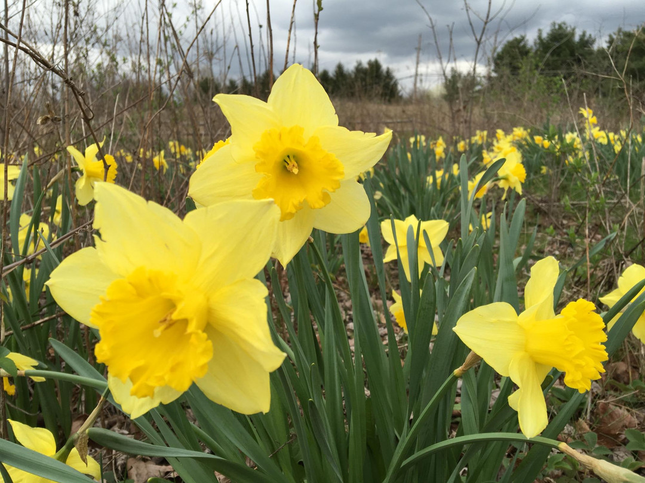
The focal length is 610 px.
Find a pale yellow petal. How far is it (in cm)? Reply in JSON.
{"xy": [141, 234], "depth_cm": 21.8}
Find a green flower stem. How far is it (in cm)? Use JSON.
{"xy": [476, 440], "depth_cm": 26.1}
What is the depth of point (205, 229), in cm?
21.8
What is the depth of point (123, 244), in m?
0.219
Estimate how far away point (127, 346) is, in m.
0.213
